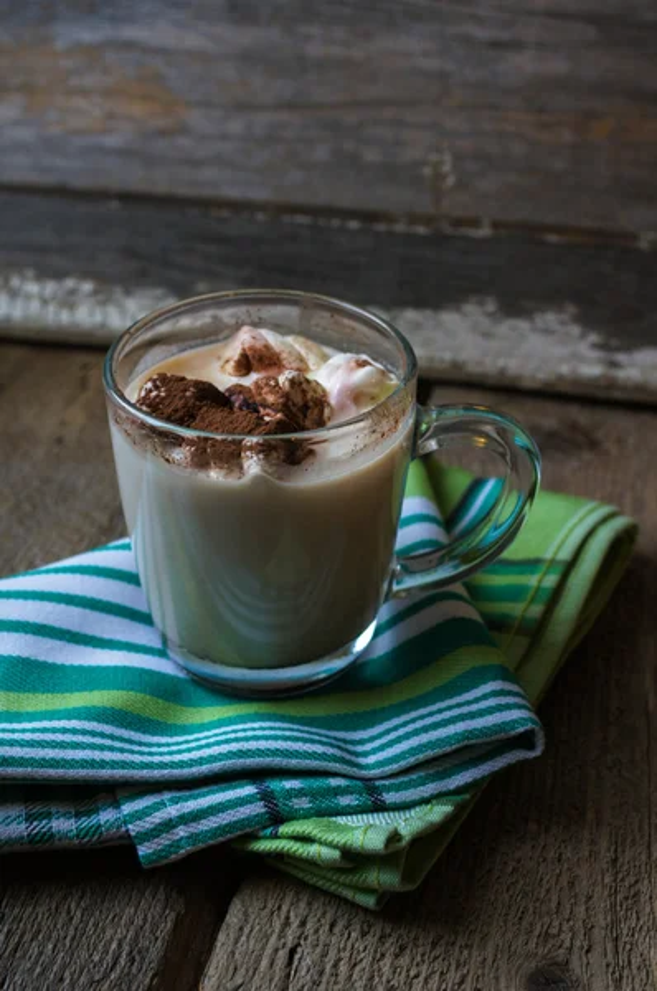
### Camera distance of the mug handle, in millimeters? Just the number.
476

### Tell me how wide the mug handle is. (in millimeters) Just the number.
36

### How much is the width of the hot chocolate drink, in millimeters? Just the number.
73

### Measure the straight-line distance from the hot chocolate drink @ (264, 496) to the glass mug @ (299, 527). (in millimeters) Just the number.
15

